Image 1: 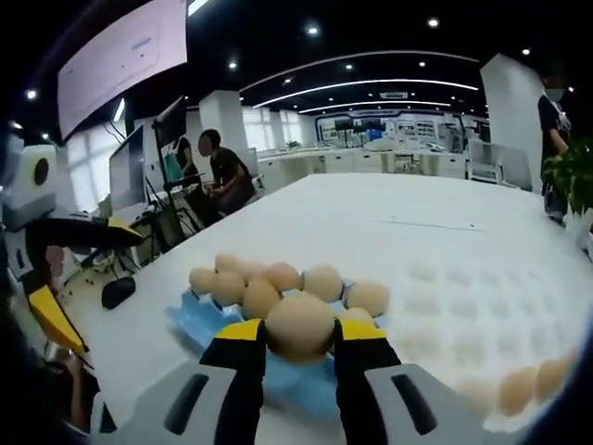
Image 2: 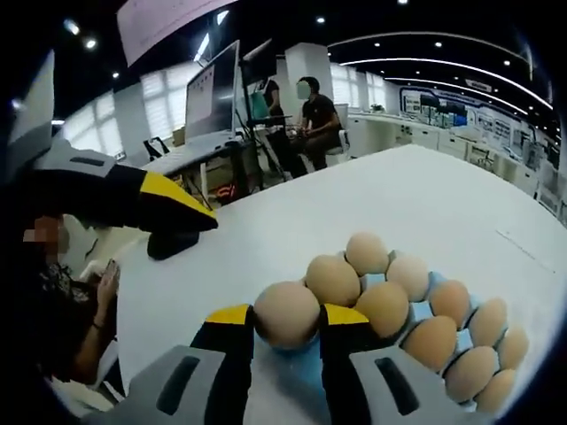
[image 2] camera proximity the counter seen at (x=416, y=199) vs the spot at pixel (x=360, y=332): The spot at pixel (x=360, y=332)
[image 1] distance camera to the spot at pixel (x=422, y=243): 30.6 cm
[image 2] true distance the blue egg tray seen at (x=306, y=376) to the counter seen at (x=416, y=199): 35.9 cm
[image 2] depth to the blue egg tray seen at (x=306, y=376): 9.0 cm
